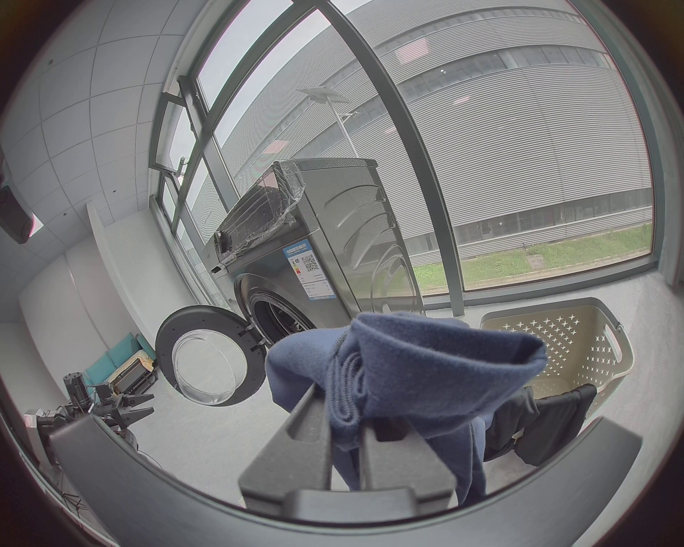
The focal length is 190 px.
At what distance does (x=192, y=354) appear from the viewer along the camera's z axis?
1.730 ft

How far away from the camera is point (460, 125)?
0.591 meters

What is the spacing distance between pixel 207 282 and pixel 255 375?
3305 mm

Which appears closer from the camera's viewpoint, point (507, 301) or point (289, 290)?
point (289, 290)

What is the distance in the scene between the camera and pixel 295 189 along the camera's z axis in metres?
0.258

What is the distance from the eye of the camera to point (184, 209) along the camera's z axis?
2.197 metres

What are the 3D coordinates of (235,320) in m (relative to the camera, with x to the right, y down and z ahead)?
(-0.381, 0.170, 0.596)

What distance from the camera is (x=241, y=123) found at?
1093mm

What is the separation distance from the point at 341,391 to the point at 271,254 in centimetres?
31.0

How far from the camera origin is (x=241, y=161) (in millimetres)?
1288

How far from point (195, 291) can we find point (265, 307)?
148.70 inches

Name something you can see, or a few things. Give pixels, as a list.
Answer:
- dark garment (549,421)

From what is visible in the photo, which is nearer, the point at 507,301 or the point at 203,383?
the point at 203,383

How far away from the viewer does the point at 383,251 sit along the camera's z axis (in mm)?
451

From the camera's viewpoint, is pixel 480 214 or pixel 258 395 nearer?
pixel 480 214

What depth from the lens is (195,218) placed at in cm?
217.4

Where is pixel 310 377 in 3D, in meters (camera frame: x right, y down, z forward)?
(-0.017, 0.056, 0.091)

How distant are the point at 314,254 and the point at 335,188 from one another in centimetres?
14.7
